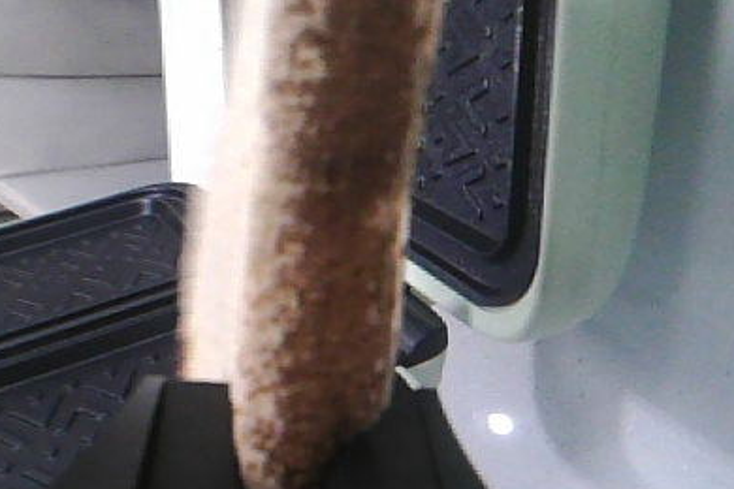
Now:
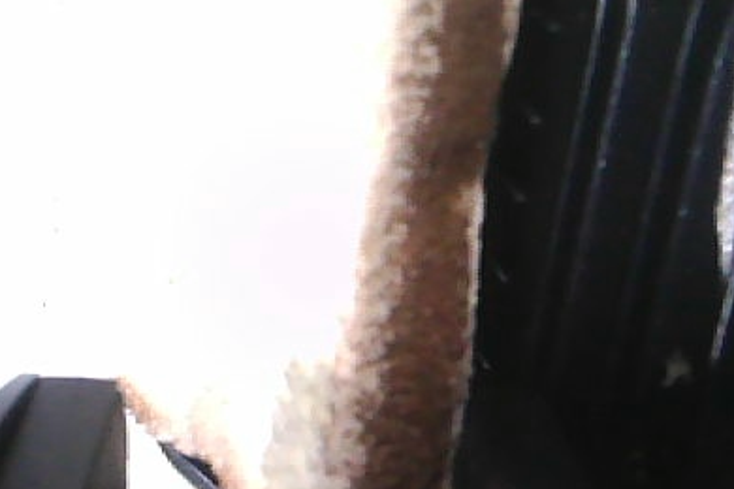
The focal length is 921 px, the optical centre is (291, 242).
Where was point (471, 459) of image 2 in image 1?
on the gripper
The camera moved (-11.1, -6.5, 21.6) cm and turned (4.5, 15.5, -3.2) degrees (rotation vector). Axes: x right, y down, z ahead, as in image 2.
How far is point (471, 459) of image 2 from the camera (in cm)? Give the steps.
Same point in image 1: it moves with the camera, so can't triangulate
Depth ≈ 10.5 cm
